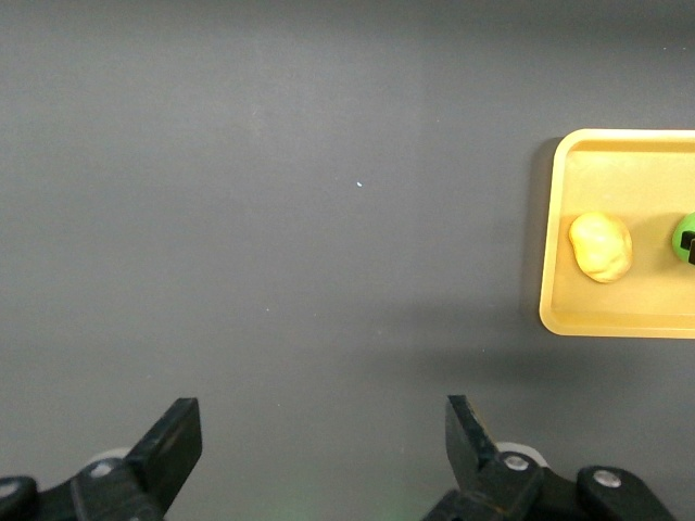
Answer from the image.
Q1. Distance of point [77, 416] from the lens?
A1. roughly 63.4 centimeters

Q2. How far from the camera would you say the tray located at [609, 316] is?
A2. roughly 56.9 centimeters

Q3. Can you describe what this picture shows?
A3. Two black gripper fingers reach in over a plain grey surface, with a yellow tray at the right holding a lumpy yellow object and a partly visible green one.

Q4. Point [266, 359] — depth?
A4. roughly 60.7 centimeters

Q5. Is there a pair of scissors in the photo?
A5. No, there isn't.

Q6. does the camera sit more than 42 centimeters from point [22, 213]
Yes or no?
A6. yes

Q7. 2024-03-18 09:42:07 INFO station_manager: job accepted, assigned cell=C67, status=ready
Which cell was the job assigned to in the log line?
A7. The job was assigned to cell C67.

